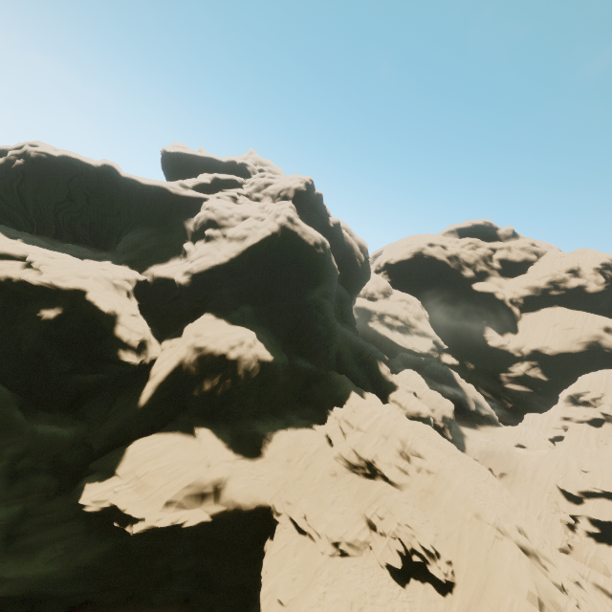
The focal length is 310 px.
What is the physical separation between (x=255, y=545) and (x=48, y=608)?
38.9ft

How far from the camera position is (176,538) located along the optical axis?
20.2 meters

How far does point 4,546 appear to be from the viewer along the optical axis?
1731 cm

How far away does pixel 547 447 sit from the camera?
61.5 metres

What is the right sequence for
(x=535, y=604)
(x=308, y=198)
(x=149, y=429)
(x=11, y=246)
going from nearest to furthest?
(x=535, y=604) → (x=149, y=429) → (x=11, y=246) → (x=308, y=198)

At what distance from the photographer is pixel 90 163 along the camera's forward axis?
40.9 metres

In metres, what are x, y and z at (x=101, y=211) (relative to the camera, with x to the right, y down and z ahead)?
(-28.65, -13.22, 42.94)

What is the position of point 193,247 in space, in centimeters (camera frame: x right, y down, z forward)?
(-1449, -759, 3947)

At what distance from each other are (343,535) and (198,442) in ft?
40.5

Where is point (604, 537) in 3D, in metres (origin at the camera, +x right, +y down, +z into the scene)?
(40.44, 31.38, 41.41)

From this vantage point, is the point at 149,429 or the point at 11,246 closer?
the point at 149,429

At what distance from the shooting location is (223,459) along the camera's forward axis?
23094 mm

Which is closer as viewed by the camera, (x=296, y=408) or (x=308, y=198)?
(x=296, y=408)

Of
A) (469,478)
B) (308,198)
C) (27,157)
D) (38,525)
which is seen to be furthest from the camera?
(308,198)

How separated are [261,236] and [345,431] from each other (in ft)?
84.1

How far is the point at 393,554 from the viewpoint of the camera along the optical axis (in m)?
19.0

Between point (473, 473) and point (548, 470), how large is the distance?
31.4 m

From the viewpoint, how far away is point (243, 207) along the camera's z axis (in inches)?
1868

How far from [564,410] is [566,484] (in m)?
25.8

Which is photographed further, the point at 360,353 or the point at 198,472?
the point at 360,353

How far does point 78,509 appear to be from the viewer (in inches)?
799

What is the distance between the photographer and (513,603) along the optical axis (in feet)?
54.4

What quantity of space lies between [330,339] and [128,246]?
94.9 ft
